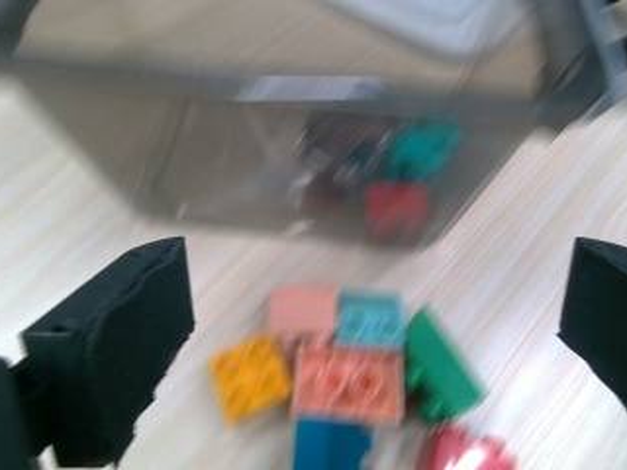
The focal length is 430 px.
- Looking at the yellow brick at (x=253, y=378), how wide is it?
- 3.1 centimetres
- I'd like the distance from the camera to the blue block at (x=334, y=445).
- 17.3 centimetres
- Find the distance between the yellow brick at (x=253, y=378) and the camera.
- 19.5 centimetres
